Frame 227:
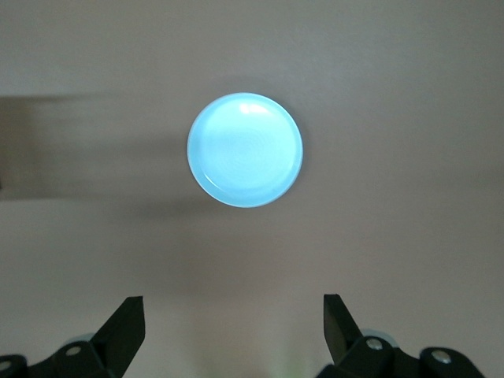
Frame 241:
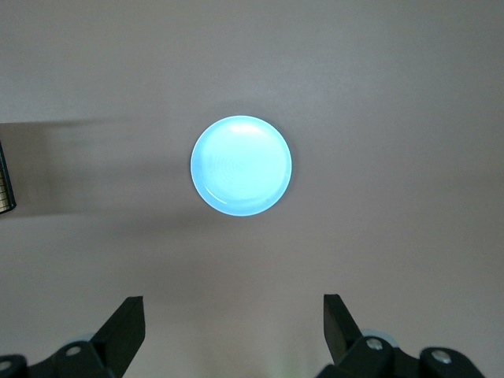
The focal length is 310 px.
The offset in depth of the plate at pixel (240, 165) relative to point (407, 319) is -9.0 cm.
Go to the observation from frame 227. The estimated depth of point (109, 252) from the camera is 56.2 cm.
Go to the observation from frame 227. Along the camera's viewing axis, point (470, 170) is 51.4 cm out.
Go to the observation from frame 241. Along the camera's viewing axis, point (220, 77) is 53.8 cm out.
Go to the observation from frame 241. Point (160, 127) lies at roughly 55.3 cm from the camera.
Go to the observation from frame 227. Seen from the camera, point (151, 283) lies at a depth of 57.9 cm.
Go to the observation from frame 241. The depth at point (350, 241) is 61.4 cm.
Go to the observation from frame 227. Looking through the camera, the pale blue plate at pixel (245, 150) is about 50.4 cm away.
